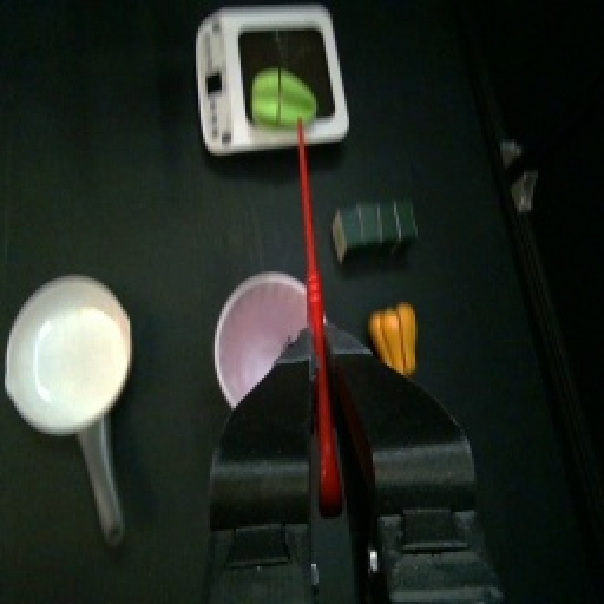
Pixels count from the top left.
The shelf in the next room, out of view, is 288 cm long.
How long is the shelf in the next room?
288 cm
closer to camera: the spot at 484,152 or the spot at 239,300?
The spot at 239,300
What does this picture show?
A black gripper holds a thin red stick above a dark surface with a white pan, a pink bowl, a green block, an orange pepper-like object and a white appliance-like toy with a green object on it.
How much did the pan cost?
I can't tell the pan's price from the photo.
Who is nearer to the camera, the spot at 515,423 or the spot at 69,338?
The spot at 69,338
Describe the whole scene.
A black gripper reaches in from the bottom, holding a long red stick over a dark surface. A white pan with a grey handle is on the left, and a pinkish bowl sits near the middle. A dark green block and an orange pepper-like object are to the right, while a white device with a green object on it is at the top.
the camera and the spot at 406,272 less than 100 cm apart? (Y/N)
Y
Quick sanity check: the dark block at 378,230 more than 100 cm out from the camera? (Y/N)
N
